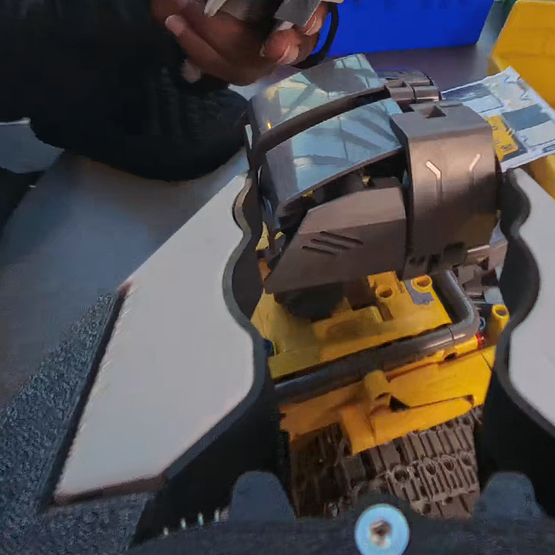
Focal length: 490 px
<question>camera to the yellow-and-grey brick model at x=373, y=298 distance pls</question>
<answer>Around 0.175 meters.</answer>
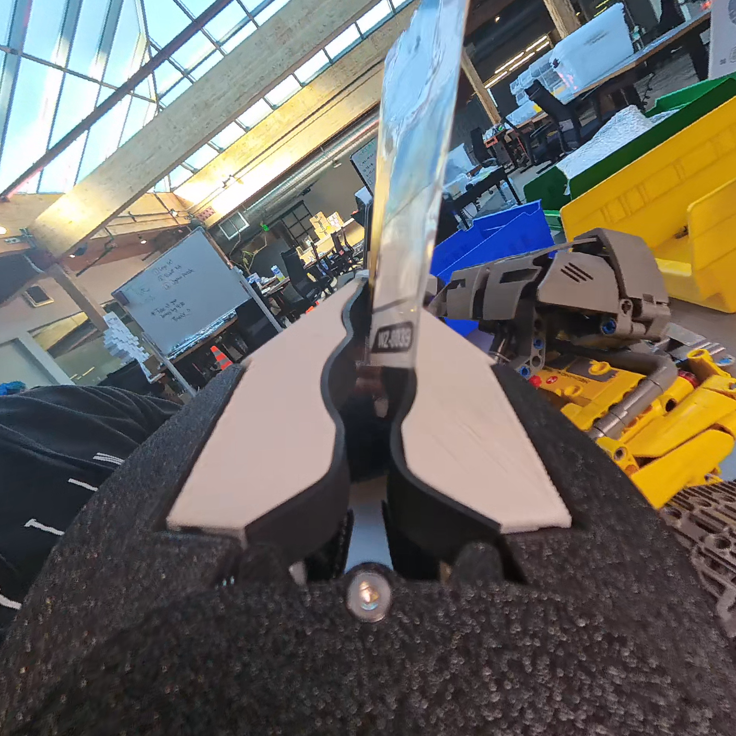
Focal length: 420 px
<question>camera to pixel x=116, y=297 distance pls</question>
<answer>Around 3.186 meters.</answer>
